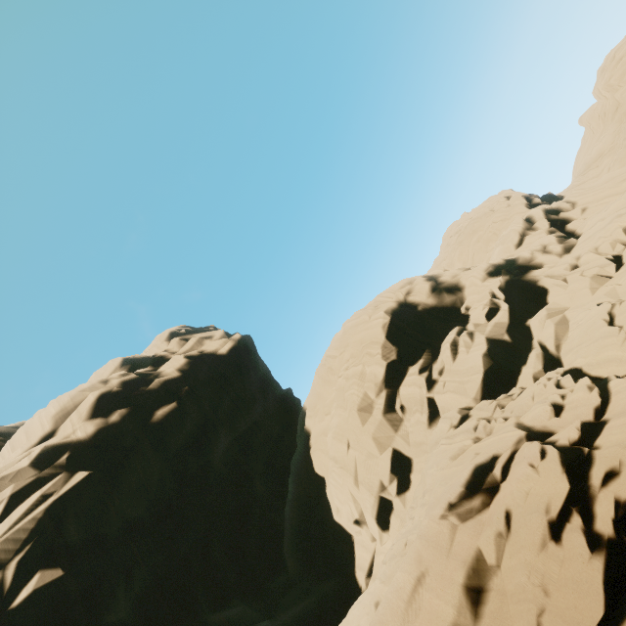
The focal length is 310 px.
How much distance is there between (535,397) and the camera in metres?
11.3

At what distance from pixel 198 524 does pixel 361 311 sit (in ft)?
59.6

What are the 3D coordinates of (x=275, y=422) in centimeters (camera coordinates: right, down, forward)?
(-372, 1077, 3091)

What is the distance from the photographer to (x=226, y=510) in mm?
22062

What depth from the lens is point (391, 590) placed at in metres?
7.83

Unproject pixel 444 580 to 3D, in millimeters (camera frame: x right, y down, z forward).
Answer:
(3169, 6444, 7539)

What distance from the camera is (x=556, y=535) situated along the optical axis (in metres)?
6.87

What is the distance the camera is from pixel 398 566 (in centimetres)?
891

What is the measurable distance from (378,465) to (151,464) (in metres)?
16.3

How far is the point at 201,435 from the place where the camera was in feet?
80.1

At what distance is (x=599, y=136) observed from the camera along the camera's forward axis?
4100 cm

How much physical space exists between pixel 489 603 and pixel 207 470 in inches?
816

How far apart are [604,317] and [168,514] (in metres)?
26.0

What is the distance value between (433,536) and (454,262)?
129 ft

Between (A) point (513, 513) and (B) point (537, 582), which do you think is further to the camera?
(A) point (513, 513)

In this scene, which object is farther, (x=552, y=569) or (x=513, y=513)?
(x=513, y=513)

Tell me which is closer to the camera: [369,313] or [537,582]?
[537,582]

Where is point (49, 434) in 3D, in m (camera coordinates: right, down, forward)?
(-20.04, 9.26, 23.80)

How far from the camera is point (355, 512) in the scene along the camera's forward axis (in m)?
15.2

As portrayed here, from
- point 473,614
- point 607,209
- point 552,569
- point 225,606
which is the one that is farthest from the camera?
point 607,209

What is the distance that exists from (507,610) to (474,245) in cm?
3783

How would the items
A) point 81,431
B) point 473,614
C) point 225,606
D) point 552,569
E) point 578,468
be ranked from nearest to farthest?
point 552,569, point 473,614, point 578,468, point 225,606, point 81,431

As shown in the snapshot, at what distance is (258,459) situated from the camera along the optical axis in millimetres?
26688
